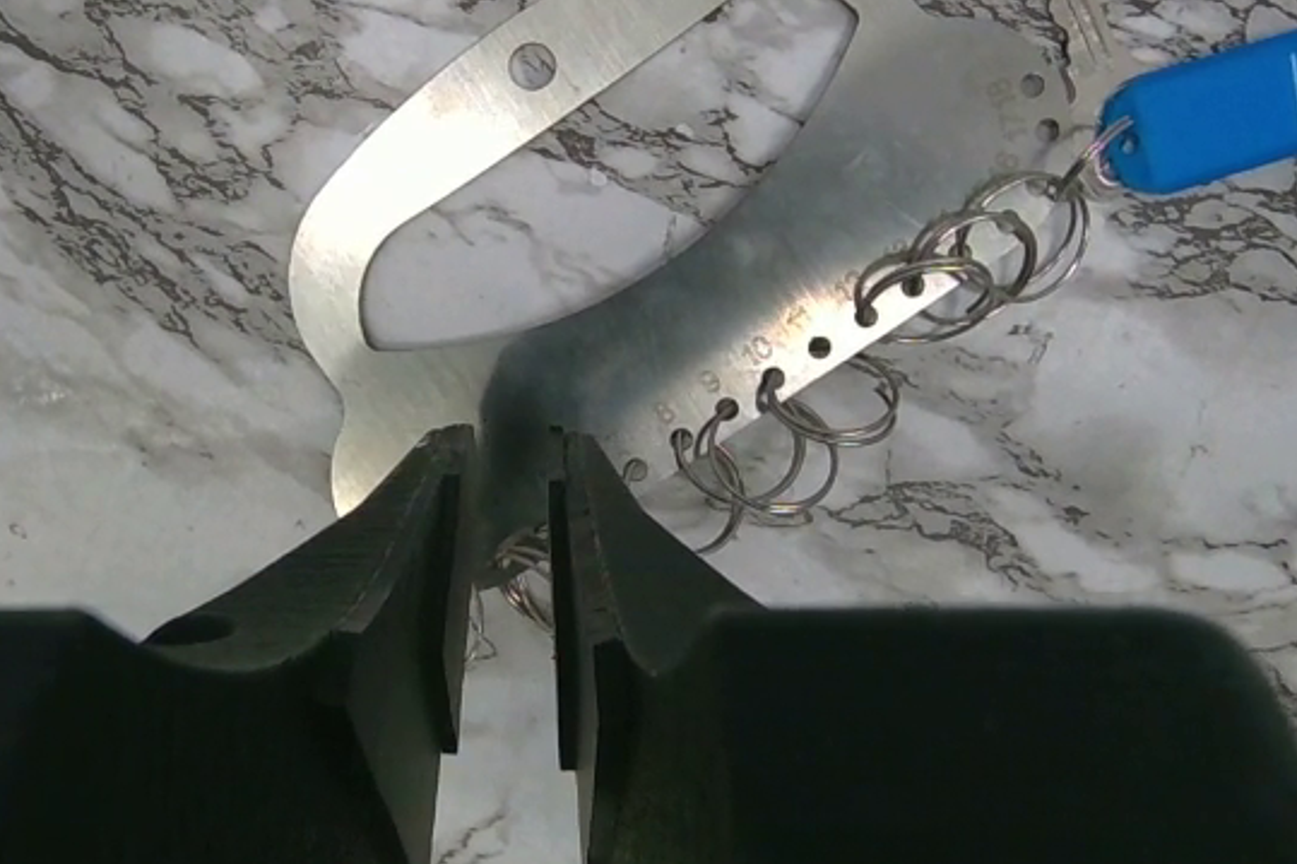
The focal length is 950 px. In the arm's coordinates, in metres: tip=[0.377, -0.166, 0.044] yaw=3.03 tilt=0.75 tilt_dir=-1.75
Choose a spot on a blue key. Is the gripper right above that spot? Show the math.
Blue key: at (1233, 111)
Spot straight below the gripper: (509, 416)
Error right in the image ≈ 0.131 m
Error up in the image ≈ 0.055 m
Image right, in the arm's axes = (cos(yaw), sin(yaw)) = (cos(3.03), sin(3.03)) = (-0.994, 0.111)
Image up, in the arm's axes = (-sin(yaw), cos(yaw)) = (-0.111, -0.994)
Move = error right × image right + error up × image up = 0.131 × (-0.994, 0.111) + 0.055 × (-0.111, -0.994) = (-0.136, -0.040) m
New position = tip + move = (0.377, -0.166) + (-0.136, -0.040) = (0.241, -0.206) m
Distance to move = √((-0.136)² + (-0.040)²) = 0.142 m
Lined up (within 0.02 m)? 0.142 ≥ 0.02, so no
